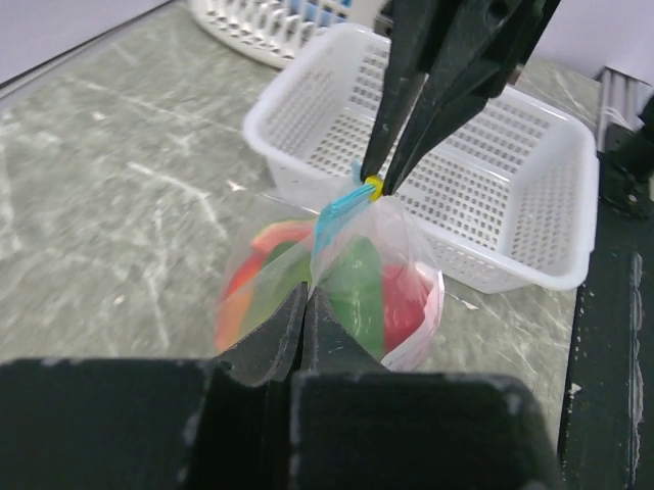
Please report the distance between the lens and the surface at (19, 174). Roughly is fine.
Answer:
approx. 17 inches
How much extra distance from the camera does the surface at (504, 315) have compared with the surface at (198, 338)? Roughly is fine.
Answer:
approx. 3 inches
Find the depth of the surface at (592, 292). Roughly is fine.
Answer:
approx. 19 inches
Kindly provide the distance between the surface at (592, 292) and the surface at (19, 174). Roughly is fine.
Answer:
approx. 26 inches
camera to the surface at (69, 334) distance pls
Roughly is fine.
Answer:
approx. 14 inches
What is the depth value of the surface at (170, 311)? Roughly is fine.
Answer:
approx. 15 inches
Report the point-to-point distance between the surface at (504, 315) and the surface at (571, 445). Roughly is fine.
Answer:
approx. 5 inches
